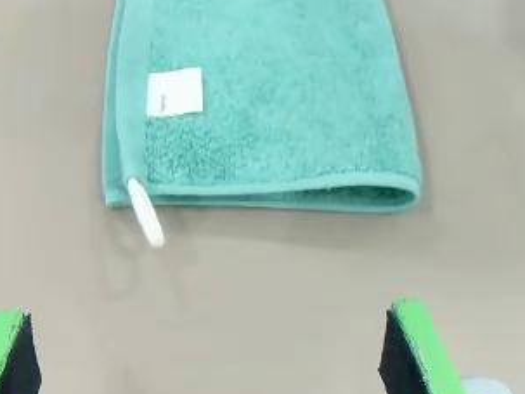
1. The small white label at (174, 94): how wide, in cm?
3 centimetres
